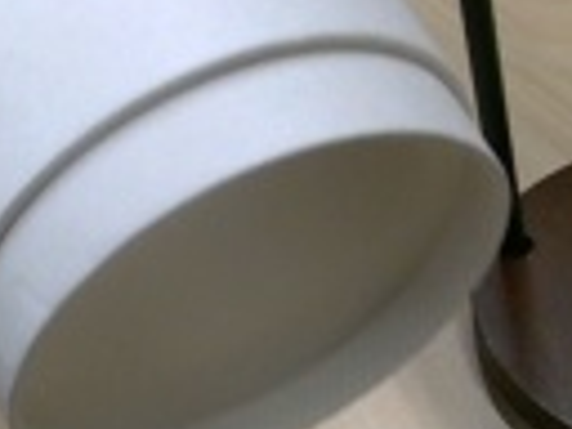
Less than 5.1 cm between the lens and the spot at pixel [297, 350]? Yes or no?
No

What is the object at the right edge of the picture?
A dark round base with a black rod

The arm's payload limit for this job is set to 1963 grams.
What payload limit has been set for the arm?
The payload limit is set to 1963 grams.

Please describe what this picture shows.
A blurry close-up shows a tilted white cylindrical object with a round rim, next to a dark round base with a thin black rod on a pale surface.

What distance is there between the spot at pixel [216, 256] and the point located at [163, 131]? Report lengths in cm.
1.5

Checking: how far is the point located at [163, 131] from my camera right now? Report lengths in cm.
9.2

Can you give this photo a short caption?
White cylinder beside a dark round base

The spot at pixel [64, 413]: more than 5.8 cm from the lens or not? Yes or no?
Yes

